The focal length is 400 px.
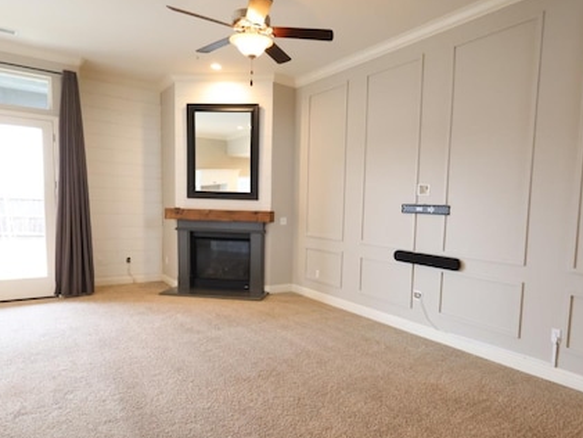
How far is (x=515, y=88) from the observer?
320cm

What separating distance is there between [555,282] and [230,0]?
3.65 m

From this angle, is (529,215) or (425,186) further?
(425,186)

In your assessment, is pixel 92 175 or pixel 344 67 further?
pixel 92 175

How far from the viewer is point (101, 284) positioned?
20.5ft

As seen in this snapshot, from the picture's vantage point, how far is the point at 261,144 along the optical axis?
18.7 ft

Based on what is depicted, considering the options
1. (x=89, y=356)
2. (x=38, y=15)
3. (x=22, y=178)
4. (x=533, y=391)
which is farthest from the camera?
(x=22, y=178)

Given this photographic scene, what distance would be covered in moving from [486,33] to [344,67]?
1931 millimetres

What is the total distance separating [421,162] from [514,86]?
3.62 ft

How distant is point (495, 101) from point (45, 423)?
13.2 ft

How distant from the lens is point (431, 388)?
9.08 feet

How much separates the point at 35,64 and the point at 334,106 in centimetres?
375

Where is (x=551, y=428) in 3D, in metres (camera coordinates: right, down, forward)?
(1.60, 1.29, 2.20)

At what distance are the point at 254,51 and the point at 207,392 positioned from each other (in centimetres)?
244

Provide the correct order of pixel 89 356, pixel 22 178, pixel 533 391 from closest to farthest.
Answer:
1. pixel 533 391
2. pixel 89 356
3. pixel 22 178

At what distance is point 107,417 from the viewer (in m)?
2.47

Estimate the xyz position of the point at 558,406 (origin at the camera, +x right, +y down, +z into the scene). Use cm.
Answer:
(184, 129, 246)

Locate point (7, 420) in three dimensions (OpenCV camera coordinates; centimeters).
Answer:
(-166, 120, 246)

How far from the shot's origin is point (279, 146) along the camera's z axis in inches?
226

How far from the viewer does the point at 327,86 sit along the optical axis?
209 inches

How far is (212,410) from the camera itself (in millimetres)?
2517

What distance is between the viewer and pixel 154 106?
657cm
